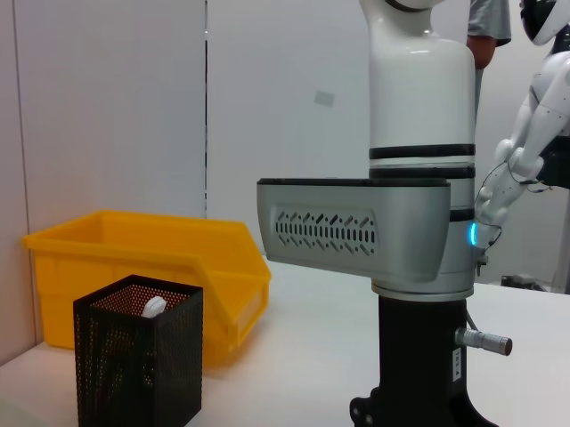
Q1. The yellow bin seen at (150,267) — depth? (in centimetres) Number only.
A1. 50.8

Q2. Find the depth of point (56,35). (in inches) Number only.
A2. 22.3

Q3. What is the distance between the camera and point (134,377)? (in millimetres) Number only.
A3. 396

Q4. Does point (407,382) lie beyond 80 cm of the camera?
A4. no

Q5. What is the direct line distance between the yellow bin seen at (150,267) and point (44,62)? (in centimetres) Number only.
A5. 24.0

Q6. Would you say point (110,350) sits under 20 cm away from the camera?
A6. no

